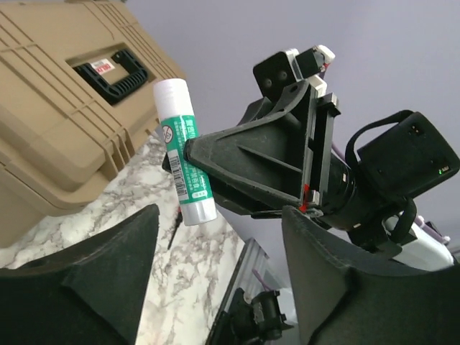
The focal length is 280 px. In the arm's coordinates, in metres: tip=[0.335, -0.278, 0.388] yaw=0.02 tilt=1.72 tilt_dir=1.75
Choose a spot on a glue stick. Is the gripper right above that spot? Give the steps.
Glue stick: at (176, 115)
Where the gripper would land: (211, 217)
Offset right in the picture ≈ -0.044 m
Offset up in the picture ≈ 0.031 m
Picture right, in the arm's axes = (cos(yaw), sin(yaw)) = (cos(0.02), sin(0.02)) = (1.000, 0.020)
Picture up, in the arm's axes = (-sin(yaw), cos(yaw)) = (-0.020, 1.000)
Move = offset right × picture right + offset up × picture up = -0.044 × (1.000, 0.020) + 0.031 × (-0.020, 1.000) = (-0.045, 0.030) m
Target = tip + move = (0.335, -0.278) + (-0.045, 0.030) = (0.290, -0.248) m
Length of the move = √((-0.045)² + 0.030²) = 0.054 m
Lined up (within 0.02 m)? 0.054 ≥ 0.02, so no
